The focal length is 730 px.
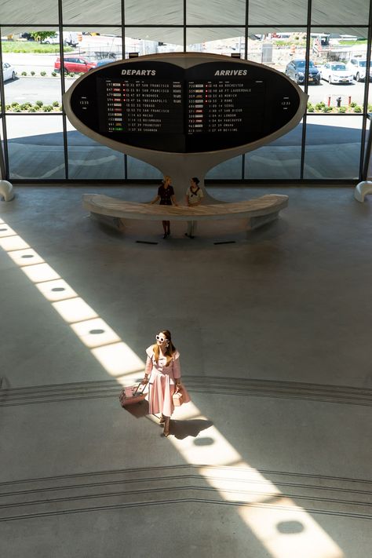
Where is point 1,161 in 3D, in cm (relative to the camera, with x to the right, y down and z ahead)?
(-481, -308, 1919)

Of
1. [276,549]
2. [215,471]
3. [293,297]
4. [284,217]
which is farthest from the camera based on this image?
[284,217]

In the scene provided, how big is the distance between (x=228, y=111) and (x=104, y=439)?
946 cm

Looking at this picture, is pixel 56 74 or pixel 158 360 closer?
pixel 158 360

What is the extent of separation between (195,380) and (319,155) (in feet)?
41.6

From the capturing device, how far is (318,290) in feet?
39.4

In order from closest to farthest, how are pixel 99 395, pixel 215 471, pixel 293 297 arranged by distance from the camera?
pixel 215 471 < pixel 99 395 < pixel 293 297

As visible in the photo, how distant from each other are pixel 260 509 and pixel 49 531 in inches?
73.8

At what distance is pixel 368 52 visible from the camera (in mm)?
18828

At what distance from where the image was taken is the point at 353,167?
2023 cm

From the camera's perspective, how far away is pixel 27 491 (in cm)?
685

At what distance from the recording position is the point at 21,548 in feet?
20.0

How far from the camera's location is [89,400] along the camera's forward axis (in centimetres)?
848

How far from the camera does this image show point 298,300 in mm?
11586

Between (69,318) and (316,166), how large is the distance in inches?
451

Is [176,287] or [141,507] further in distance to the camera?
[176,287]

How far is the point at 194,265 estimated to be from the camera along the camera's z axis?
13.2 m

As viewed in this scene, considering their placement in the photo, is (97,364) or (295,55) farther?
(295,55)

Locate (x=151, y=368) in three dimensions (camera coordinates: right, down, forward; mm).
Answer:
(-358, 937, 7688)

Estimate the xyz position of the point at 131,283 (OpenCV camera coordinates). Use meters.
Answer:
(-0.91, 0.08, 12.27)

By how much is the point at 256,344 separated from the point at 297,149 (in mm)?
11211

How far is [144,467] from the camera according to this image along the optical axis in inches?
285

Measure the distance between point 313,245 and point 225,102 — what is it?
360 cm
